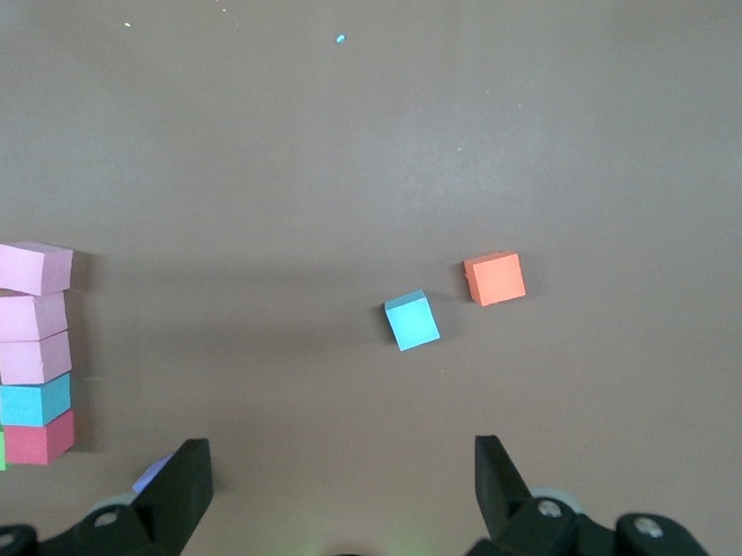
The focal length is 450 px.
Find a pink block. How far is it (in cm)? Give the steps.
Location: (29, 317)
Endpoints: (33, 295), (33, 339)
Size in the image = 339 - 295 = 44 px
Physical size ~ 6.1 cm
Distance from the camera = focal length * physical size / size in the image = 450 * 6.1 / 44 = 62.4 cm
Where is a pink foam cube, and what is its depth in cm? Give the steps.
Location: (27, 361)
Endpoints: (31, 342), (39, 383)
Size in the image = sqrt((39 - 31)**2 + (383 - 342)**2) = 42 px
Physical size ~ 5.9 cm
Distance from the camera = focal length * physical size / size in the image = 450 * 5.9 / 42 = 63.2 cm
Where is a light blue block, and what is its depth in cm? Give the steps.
Location: (35, 404)
Endpoints: (32, 384), (40, 425)
Size in the image = sqrt((40 - 32)**2 + (425 - 384)**2) = 42 px
Physical size ~ 6.0 cm
Distance from the camera = focal length * physical size / size in the image = 450 * 6.0 / 42 = 64.3 cm
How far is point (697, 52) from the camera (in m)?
0.609
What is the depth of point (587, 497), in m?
0.715
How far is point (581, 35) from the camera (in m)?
0.605
